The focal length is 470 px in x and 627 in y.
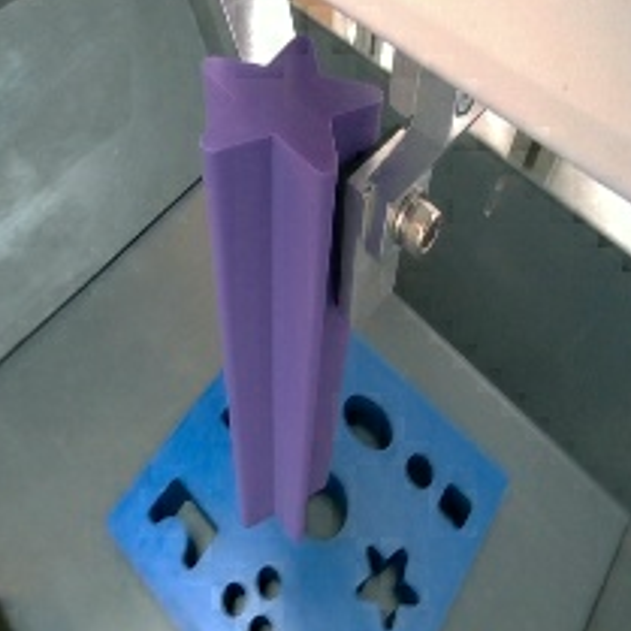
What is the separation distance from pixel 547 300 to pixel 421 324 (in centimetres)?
12.7

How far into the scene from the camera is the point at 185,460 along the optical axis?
374 mm

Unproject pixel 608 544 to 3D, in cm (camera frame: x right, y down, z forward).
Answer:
(25.3, 14.9, 40.5)

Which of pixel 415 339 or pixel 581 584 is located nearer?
pixel 581 584

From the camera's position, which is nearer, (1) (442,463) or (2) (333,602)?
(2) (333,602)

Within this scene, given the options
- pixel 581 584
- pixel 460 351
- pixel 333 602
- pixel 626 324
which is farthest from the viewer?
pixel 460 351

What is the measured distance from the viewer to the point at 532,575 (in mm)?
392

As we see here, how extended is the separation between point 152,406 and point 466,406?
302mm

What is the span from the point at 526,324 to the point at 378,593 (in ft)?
0.71

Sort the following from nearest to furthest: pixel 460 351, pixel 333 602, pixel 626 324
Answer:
pixel 333 602 < pixel 626 324 < pixel 460 351

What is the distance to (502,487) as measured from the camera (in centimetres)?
37.3

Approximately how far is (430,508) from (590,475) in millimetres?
173

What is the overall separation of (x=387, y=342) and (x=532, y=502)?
0.561 ft

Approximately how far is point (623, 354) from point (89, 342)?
48.2cm

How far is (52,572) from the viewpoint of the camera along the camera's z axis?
38.1 cm

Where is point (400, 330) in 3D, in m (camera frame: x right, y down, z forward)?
(0.087, 0.012, 0.488)

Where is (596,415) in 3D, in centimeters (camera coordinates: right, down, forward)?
(24.0, 6.4, 40.5)

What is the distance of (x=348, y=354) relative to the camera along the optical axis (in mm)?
418

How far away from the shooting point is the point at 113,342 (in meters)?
0.47

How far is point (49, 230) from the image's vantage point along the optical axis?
0.48 meters

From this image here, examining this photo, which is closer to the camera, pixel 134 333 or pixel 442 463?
pixel 442 463

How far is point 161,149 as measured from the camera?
0.54 metres

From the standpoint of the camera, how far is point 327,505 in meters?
0.40
